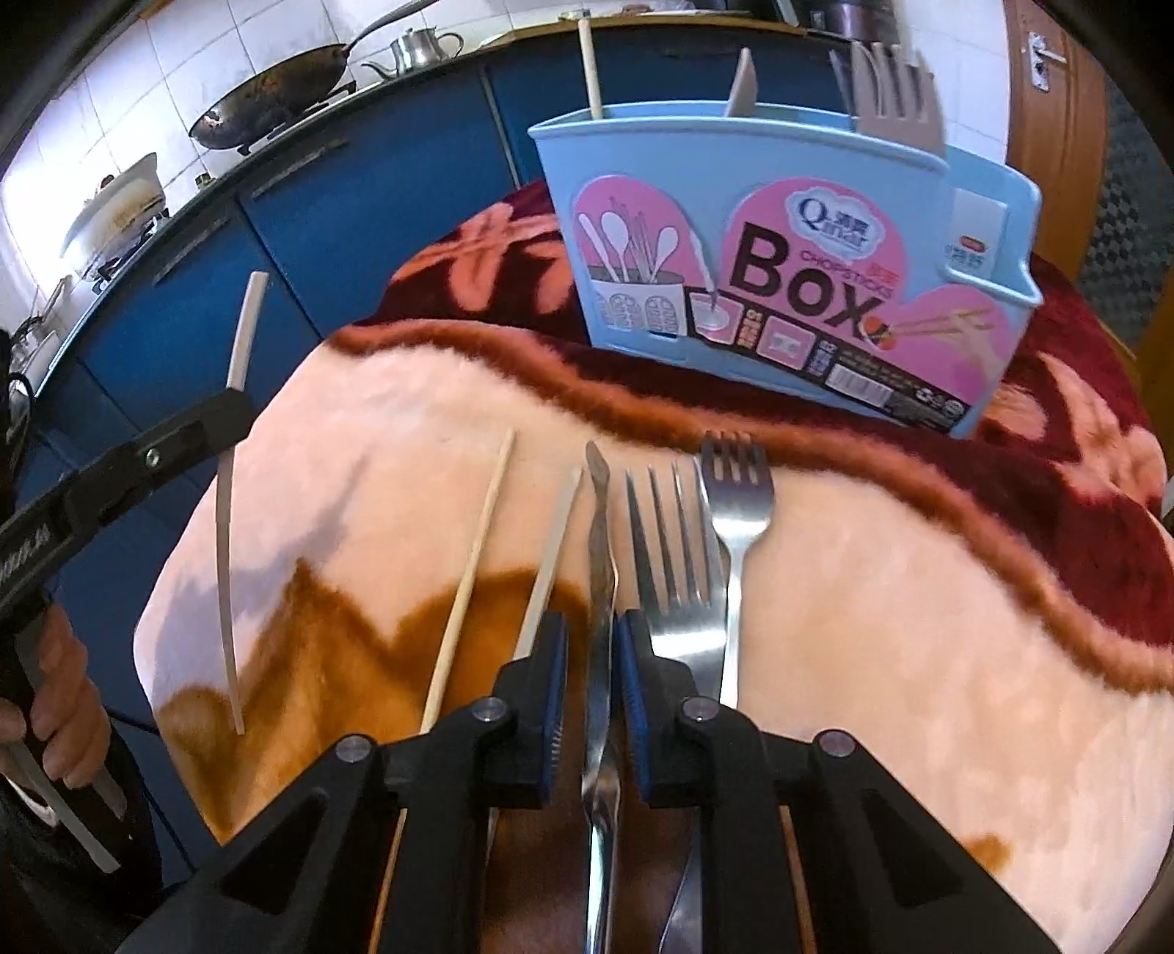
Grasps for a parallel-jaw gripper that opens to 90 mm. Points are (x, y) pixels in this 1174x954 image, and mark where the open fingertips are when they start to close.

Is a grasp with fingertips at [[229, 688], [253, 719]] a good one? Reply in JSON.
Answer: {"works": true}

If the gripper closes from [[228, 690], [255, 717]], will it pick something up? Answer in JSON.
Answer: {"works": true}

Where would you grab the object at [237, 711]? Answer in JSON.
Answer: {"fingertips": [[222, 686], [262, 722]]}

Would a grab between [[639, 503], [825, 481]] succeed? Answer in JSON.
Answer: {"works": true}

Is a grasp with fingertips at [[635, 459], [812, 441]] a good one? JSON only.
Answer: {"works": false, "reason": "slips"}

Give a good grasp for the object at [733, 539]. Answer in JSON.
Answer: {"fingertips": [[641, 509], [826, 514]]}

